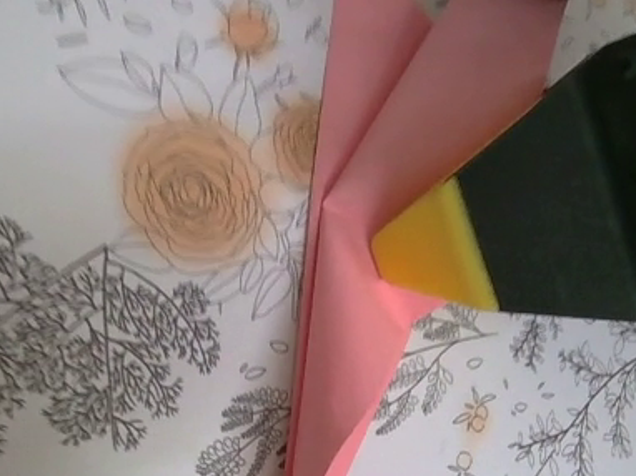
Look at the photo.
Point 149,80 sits 17 cm from the camera.
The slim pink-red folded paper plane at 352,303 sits 18 cm from the camera.
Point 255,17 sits 20 cm from the camera.
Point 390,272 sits 18 cm from the camera.
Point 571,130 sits 15 cm from the camera.
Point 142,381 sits 15 cm from the camera.
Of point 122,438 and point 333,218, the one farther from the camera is point 333,218.
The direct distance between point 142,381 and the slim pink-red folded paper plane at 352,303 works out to 6 cm.
